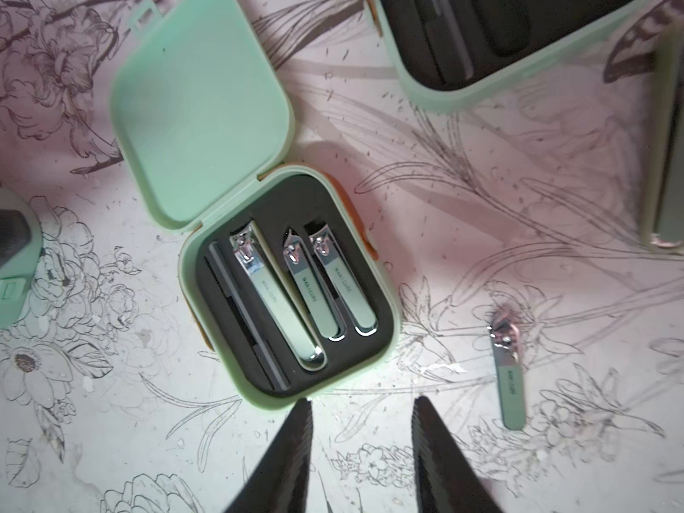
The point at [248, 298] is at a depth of 7 inches.
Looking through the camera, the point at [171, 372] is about 8 inches away.
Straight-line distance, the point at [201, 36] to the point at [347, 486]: 11 inches.
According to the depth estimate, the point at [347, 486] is 7 inches from the camera.
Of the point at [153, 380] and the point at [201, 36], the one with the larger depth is the point at [153, 380].
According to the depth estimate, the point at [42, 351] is 10 inches from the camera.
